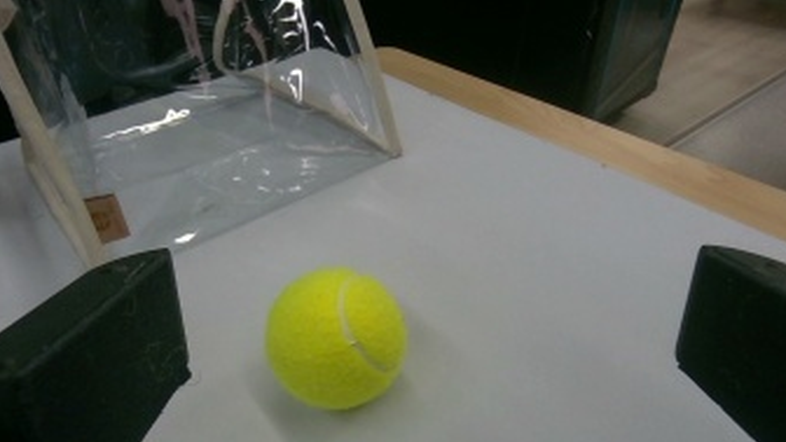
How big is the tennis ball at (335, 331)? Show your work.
True size ~ 6.2 cm
Edges: (335, 267), (335, 408)
Apparent size = 408 - 267 = 141 px
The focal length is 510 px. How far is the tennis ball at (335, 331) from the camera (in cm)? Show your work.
Depth = focal length * true size / apparent size = 510 * 6.2 / 141 = 22.4 cm
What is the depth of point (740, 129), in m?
1.863
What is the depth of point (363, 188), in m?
0.394
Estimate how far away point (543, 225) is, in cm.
34.9
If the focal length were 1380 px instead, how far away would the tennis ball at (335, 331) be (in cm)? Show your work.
Depth = focal length * true size / apparent size = 1380 * 6.2 / 141 = 60.7 cm
